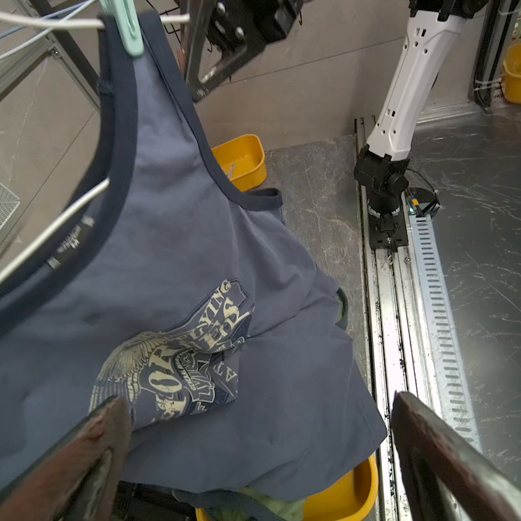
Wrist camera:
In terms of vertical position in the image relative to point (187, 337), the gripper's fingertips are further down.
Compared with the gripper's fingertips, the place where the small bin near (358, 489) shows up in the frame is lower.
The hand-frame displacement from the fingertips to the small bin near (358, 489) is 131 mm right, 346 mm down and 144 mm forward.
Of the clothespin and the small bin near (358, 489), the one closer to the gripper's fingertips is the clothespin.
